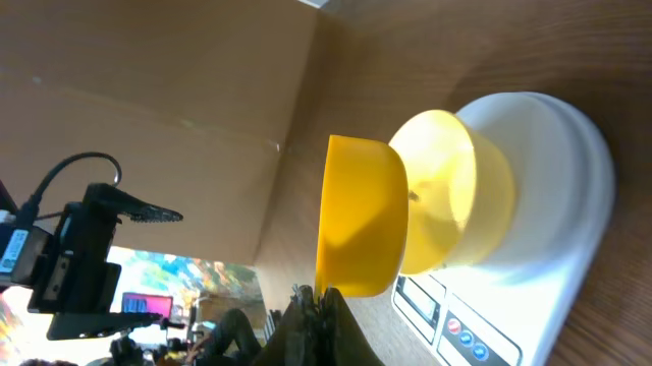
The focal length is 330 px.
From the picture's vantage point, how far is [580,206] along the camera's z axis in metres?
0.184

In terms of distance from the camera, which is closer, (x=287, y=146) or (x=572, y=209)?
(x=572, y=209)

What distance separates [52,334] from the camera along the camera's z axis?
0.269 metres

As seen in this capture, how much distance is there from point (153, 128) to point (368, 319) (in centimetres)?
78.6

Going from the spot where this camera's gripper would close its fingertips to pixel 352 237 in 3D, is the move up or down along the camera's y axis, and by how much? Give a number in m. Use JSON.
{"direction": "up", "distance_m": 0.017}

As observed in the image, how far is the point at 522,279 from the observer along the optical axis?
20.7 centimetres

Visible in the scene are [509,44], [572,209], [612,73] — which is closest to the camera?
[572,209]

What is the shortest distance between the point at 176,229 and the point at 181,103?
0.366m

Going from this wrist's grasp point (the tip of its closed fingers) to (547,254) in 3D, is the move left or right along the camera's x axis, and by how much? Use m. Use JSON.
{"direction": "right", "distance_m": 0.131}

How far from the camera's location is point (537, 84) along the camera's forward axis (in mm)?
258

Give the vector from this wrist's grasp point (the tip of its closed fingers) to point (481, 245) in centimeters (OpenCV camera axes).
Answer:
(9.7, 0.4, 10.7)

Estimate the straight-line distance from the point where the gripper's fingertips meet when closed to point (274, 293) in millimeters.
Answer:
740

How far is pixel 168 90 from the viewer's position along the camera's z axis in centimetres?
89.2

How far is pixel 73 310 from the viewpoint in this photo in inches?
11.14

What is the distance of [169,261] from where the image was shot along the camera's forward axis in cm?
244.0

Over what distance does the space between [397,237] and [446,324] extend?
201 millimetres

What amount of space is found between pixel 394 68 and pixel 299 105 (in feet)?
1.624

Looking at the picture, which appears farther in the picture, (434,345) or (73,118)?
(73,118)

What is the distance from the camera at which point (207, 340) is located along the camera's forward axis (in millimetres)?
1852

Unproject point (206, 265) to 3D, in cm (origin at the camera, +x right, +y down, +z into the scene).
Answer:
(-89.5, 63.8, 252.3)

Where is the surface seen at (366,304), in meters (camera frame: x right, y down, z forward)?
(0.054, 0.154, 0.416)

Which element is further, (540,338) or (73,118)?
(73,118)

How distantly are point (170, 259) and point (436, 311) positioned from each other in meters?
2.523

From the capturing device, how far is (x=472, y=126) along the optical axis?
0.842 ft

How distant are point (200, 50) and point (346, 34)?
43.5cm

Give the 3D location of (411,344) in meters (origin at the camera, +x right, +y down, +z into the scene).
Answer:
(0.087, 0.161, 0.327)

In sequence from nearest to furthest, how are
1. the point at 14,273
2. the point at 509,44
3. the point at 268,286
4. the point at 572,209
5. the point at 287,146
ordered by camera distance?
1. the point at 572,209
2. the point at 14,273
3. the point at 509,44
4. the point at 268,286
5. the point at 287,146
